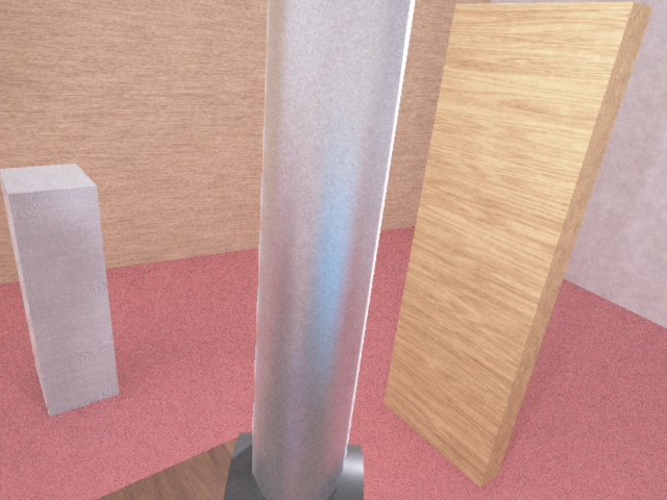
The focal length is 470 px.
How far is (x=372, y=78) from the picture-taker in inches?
9.46

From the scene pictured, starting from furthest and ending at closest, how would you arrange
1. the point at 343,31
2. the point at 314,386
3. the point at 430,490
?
the point at 430,490 > the point at 314,386 > the point at 343,31

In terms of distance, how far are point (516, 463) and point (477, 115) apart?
133.5 cm

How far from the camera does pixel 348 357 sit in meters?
0.320

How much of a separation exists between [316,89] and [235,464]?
0.305 metres

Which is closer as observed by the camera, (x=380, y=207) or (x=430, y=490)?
(x=380, y=207)

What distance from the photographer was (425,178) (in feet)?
5.559

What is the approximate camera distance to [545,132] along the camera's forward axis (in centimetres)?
133.7

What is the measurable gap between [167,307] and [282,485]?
8.030ft

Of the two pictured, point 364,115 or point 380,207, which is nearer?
point 364,115

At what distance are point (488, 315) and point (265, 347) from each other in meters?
1.397

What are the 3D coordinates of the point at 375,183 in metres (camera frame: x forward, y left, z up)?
(0.272, -0.024, 0.038)

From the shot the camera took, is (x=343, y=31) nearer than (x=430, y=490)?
Yes

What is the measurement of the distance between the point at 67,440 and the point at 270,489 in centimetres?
174.1

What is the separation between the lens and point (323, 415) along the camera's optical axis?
0.330 meters

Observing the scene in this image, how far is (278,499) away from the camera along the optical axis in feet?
1.192

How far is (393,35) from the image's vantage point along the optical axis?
23.8 centimetres

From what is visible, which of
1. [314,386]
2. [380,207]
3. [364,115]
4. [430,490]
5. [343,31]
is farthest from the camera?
[430,490]

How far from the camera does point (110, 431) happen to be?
1782 millimetres

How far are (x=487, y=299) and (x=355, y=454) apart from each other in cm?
127.2

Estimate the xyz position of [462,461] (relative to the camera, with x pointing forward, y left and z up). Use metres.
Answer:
(1.800, -0.480, -0.794)

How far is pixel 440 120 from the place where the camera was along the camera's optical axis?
1.602 meters

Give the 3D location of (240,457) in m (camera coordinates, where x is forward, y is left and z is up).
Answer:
(0.390, 0.078, -0.174)
